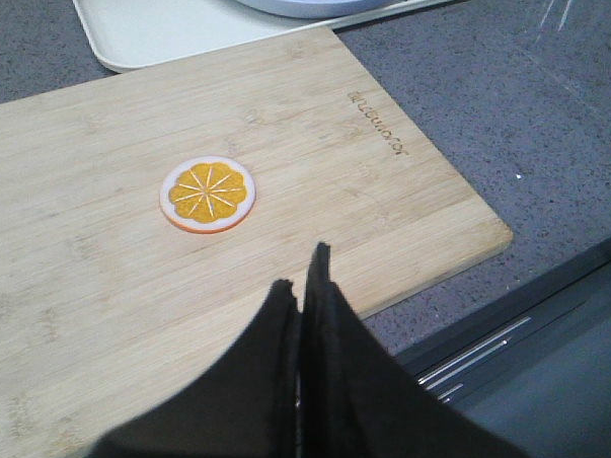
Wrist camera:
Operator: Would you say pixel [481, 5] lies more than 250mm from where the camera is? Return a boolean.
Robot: true
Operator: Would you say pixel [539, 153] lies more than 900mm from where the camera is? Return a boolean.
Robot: false
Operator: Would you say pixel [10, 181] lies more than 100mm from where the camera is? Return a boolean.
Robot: true
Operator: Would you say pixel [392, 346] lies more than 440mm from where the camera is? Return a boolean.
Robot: false
